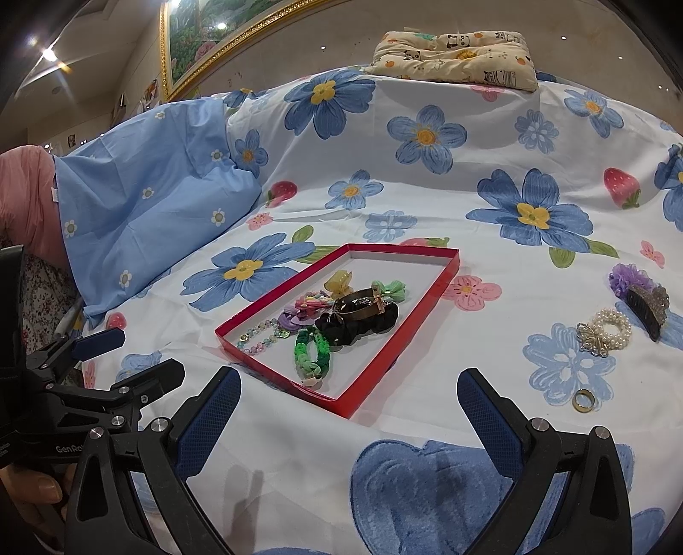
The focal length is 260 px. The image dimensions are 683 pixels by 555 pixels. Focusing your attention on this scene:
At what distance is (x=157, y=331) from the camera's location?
350 millimetres

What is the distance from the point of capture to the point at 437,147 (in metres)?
0.486

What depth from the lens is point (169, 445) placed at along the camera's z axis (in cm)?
5.7

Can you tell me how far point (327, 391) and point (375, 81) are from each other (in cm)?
63.7

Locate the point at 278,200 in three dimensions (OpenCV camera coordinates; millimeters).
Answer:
(-196, -266, 705)

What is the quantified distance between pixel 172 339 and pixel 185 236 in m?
0.366

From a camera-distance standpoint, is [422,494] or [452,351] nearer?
[422,494]

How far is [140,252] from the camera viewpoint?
494mm

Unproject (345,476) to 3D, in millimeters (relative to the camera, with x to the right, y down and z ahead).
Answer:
(-1, 105, 124)

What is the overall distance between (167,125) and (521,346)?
1.083 meters

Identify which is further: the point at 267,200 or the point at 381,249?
the point at 267,200

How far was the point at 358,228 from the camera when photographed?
0.529 m

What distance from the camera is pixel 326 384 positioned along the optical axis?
22.3 centimetres

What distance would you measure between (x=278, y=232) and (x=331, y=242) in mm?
154

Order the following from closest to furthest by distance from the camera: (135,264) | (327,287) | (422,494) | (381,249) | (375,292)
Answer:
(422,494) → (375,292) → (327,287) → (381,249) → (135,264)

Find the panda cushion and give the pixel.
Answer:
(452, 58)

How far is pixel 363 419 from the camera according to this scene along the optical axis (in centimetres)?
18.3

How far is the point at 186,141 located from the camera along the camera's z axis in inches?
26.34
